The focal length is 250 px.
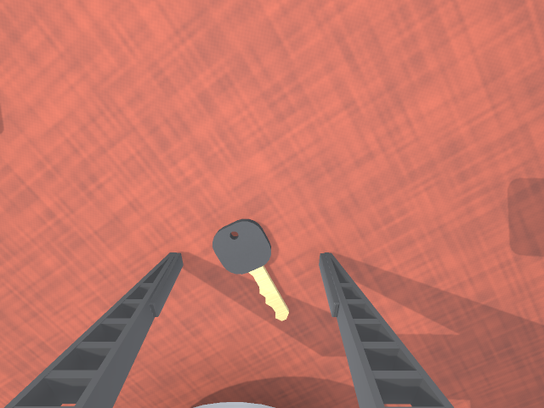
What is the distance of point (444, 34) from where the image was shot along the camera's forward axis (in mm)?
92

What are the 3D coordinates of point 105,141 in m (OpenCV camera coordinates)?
(-0.070, -0.026, 0.105)

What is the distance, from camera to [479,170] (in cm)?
10.6

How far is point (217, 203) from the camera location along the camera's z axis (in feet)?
0.37

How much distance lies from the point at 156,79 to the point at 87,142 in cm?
4.0

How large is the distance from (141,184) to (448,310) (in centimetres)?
16.2

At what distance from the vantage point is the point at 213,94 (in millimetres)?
99

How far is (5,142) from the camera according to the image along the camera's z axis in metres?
0.10

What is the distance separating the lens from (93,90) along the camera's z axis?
0.324ft

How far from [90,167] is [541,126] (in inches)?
7.44

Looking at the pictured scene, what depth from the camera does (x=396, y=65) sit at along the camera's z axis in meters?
0.10

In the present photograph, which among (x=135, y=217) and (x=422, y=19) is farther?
(x=135, y=217)

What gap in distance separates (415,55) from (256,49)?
0.197 feet

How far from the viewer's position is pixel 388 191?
0.11m

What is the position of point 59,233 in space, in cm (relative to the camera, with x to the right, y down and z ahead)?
(-10.1, 1.4, 11.7)

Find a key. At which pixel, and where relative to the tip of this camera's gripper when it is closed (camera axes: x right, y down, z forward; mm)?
(249,258), offset (0, -1, -3)
